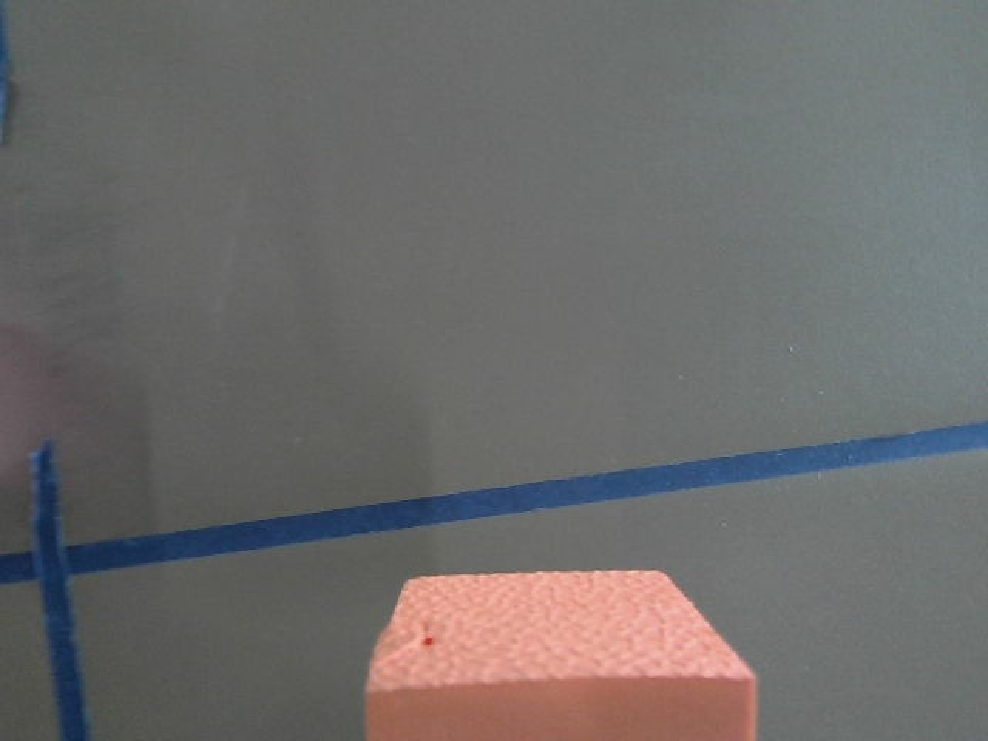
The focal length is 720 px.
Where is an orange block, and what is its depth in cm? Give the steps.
Pixel: (544, 655)
Opposite edges: (374, 656), (737, 656)
Apparent span = 737 − 374 = 363 px
Physical span ≈ 5.5 cm
Distance from the camera = focal length × physical span ÷ apparent span = 720 × 5.5 ÷ 363 = 10.9 cm
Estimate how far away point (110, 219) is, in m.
0.275
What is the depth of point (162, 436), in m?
0.270
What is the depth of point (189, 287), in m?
0.276
